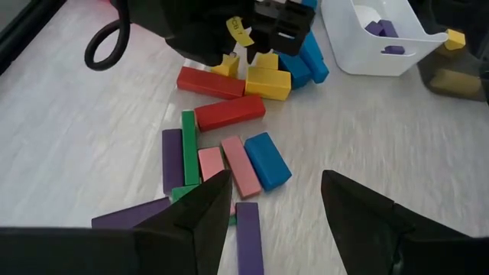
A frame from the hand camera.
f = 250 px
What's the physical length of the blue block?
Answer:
That's around 6.4 cm.
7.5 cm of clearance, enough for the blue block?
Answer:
yes
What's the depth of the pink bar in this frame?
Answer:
About 28.9 cm.
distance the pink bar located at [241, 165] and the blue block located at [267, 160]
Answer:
Close to 3.1 cm.
